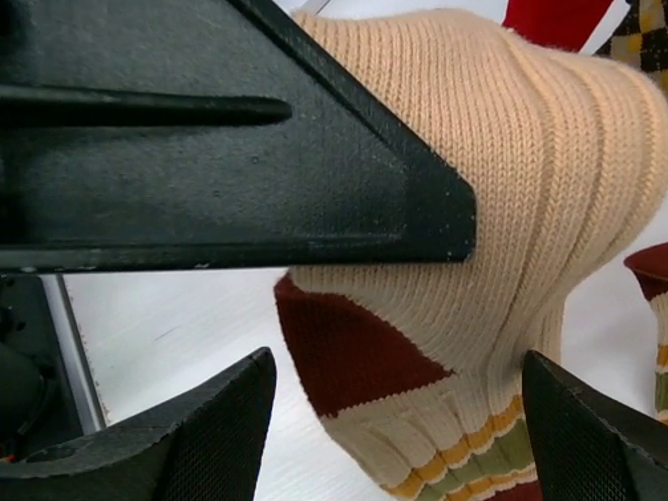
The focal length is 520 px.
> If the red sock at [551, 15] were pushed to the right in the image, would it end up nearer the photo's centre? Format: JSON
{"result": "no"}
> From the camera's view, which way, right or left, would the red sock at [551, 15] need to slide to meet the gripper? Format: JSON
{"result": "left"}
